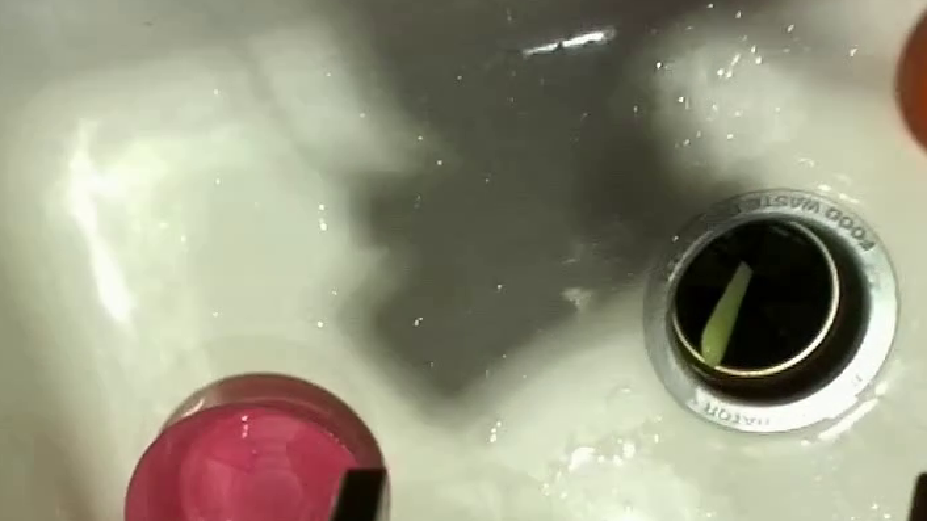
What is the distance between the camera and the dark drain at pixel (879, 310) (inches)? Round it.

17in

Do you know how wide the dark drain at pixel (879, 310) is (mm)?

113mm

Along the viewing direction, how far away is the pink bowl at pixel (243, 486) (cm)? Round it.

48cm

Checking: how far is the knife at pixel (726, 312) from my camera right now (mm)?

452mm

